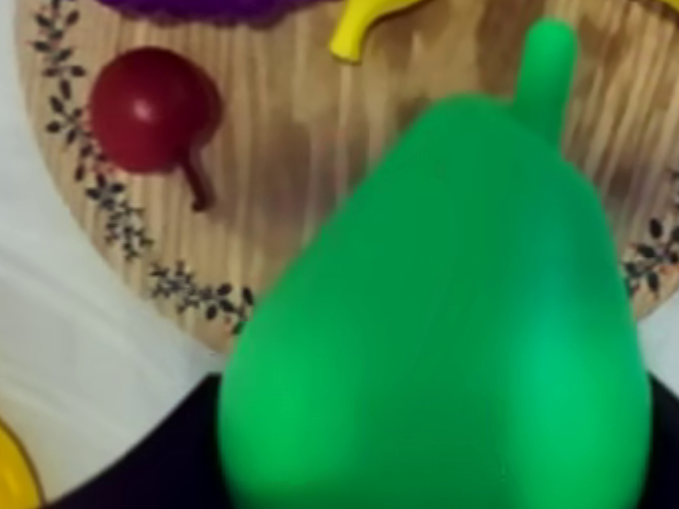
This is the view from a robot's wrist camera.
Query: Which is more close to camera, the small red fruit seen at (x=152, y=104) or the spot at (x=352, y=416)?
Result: The spot at (x=352, y=416)
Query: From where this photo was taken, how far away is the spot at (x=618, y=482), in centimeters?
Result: 9.8cm
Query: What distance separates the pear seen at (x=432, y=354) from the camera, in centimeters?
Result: 9.8cm
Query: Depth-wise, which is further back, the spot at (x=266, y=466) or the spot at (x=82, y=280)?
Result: The spot at (x=82, y=280)
